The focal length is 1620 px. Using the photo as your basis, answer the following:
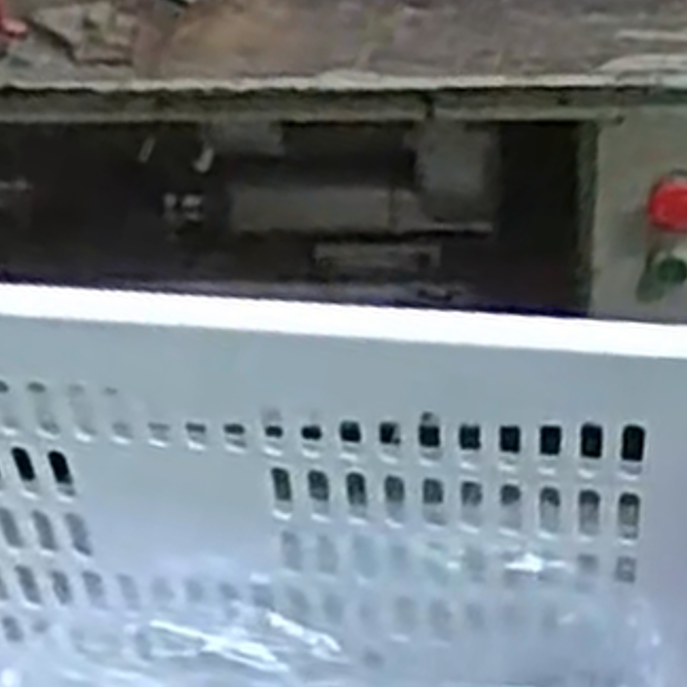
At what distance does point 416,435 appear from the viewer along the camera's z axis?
660 mm

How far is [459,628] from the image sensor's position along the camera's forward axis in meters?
0.749

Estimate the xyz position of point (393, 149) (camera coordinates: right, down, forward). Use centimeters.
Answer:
(4.1, -16.0, 132.6)

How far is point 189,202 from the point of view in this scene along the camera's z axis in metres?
1.471

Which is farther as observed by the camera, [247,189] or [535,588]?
[247,189]

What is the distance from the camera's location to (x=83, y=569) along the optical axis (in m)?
0.765

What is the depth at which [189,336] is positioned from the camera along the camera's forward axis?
646 millimetres

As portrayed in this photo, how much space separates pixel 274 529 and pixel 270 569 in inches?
1.29

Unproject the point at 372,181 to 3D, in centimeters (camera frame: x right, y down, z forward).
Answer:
(2.4, -13.9, 137.9)

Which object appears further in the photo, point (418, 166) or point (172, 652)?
point (418, 166)

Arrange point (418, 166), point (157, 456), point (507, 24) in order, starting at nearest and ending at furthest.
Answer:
point (157, 456) < point (507, 24) < point (418, 166)

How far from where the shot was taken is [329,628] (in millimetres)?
763

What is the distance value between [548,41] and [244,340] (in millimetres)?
457

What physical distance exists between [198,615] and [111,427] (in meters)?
0.116

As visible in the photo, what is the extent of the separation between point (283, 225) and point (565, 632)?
2.573 ft

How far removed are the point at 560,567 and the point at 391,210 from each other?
718 mm

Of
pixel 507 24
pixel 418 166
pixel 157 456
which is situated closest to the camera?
pixel 157 456

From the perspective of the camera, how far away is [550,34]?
3.372 feet

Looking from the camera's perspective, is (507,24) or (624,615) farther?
(507,24)

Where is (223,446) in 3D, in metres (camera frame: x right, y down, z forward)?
(-0.050, 0.043, 0.689)

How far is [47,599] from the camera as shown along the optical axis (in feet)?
2.551

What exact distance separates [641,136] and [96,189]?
0.595 meters

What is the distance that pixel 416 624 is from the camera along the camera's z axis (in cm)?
75.3
